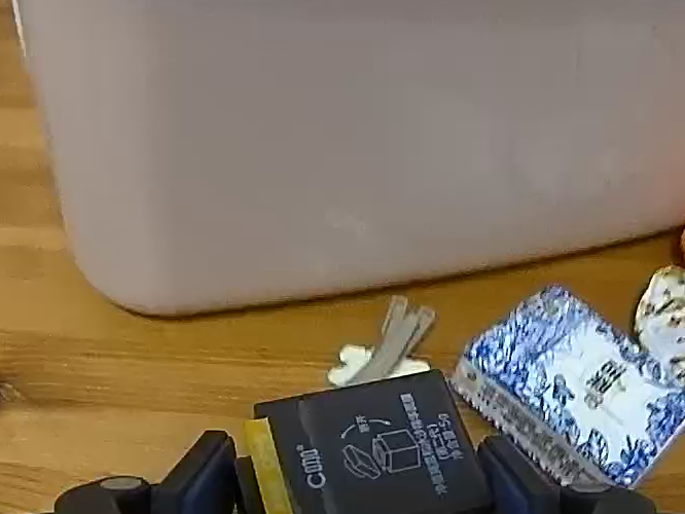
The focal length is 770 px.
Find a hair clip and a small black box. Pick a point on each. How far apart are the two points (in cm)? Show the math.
Hair clip: at (394, 342), depth ≈ 22.7 cm
Small black box: at (368, 481), depth ≈ 12.4 cm
Offset across the image ≈ 1.6 cm
Depth offset = 22.7 - 12.4 = 10.3 cm
Straight-line distance = √(offset across the image² + depth offset²) = √(1.6² + 10.3²) = 10.4 cm
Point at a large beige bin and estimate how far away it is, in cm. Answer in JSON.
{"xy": [409, 60], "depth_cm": 17.5}
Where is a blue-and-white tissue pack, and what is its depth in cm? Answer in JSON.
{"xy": [574, 383], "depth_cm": 20.7}
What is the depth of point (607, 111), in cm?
21.3
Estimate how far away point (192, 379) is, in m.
0.22
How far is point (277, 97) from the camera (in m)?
0.17
